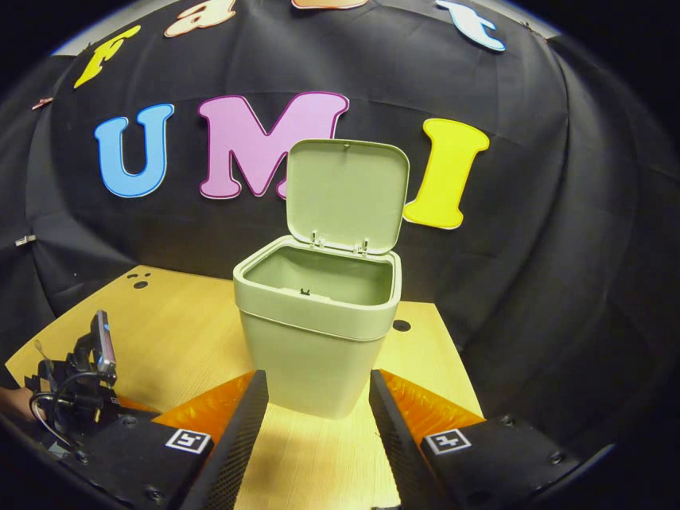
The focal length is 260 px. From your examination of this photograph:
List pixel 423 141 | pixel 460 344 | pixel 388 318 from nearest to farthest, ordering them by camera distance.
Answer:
pixel 388 318, pixel 423 141, pixel 460 344

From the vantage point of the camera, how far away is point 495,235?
23.45 inches

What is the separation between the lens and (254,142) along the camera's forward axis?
51.7cm

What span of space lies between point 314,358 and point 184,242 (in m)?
0.647

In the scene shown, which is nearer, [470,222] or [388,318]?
[388,318]

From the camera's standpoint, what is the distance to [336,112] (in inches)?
18.68

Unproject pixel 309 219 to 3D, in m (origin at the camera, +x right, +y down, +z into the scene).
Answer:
(-0.051, -0.068, 0.433)

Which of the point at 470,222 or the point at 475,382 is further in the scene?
the point at 475,382

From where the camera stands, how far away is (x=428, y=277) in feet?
2.289

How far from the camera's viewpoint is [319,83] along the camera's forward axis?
43.9 centimetres

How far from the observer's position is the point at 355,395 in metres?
0.303

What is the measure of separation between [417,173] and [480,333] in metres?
0.643

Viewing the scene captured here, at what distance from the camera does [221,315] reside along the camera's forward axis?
60.5 centimetres

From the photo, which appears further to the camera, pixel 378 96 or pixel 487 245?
pixel 487 245

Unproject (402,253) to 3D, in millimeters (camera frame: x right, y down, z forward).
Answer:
(166, -6, 661)

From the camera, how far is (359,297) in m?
0.480

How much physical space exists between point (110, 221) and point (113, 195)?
0.441 ft

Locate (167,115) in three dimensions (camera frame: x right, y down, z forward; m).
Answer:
(-0.431, -0.421, 0.447)

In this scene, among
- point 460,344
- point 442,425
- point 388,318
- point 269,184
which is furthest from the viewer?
point 460,344

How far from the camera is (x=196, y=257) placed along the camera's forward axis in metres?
0.731

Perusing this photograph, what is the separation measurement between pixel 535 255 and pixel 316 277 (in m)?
0.628

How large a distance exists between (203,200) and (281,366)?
0.539 meters

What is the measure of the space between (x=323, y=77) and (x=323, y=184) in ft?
1.040
